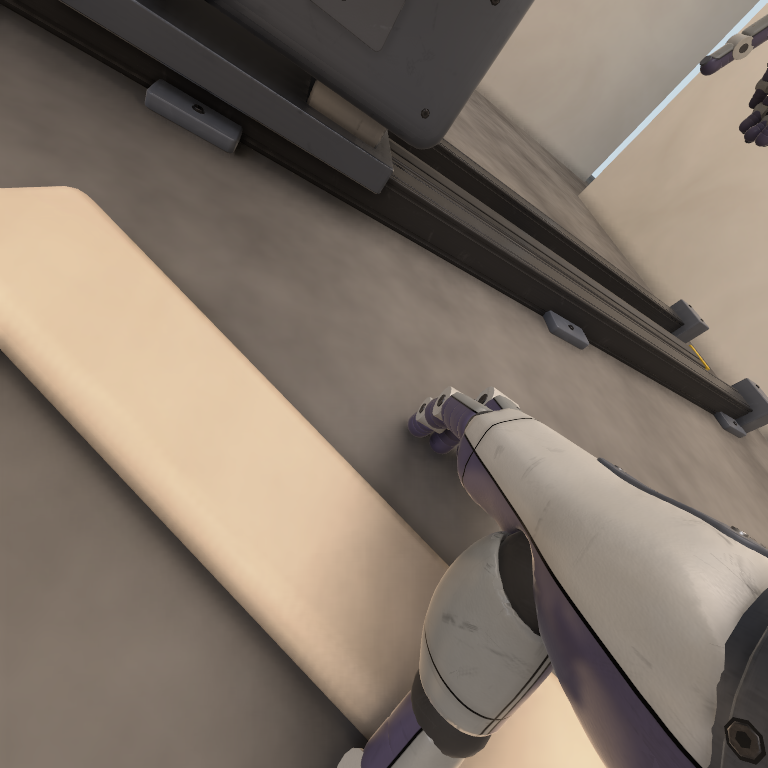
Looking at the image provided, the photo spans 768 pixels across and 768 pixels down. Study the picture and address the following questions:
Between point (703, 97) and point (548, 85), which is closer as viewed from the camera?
point (703, 97)

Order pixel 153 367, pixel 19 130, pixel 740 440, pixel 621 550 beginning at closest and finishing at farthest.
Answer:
pixel 621 550, pixel 153 367, pixel 19 130, pixel 740 440

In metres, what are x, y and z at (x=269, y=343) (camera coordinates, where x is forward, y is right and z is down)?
(0.212, -0.060, -0.021)

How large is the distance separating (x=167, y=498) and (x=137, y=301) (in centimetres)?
7.9

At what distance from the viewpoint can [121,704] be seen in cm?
10.8

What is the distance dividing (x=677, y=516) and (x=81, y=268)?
0.642 ft

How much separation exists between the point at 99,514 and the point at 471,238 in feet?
1.196

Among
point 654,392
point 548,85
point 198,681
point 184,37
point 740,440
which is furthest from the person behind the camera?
point 548,85

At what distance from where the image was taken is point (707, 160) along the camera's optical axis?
1.053 meters

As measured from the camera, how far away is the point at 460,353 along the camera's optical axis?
1.040 feet

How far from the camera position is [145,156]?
0.244 m

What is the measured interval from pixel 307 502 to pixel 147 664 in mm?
63

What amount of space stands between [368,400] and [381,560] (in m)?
0.097

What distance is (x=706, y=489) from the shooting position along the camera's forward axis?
443 mm

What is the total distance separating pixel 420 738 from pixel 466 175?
590 mm

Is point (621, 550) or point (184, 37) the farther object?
point (184, 37)

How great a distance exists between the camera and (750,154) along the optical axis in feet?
3.170

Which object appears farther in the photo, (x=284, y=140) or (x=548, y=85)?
(x=548, y=85)

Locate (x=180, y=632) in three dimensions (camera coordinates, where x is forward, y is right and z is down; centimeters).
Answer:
(12.3, -6.2, 7.6)

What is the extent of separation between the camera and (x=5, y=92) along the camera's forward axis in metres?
0.211

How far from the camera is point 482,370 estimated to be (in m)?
0.321

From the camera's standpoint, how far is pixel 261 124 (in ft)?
1.010

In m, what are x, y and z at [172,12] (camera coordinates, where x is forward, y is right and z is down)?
(0.254, -0.133, -0.233)
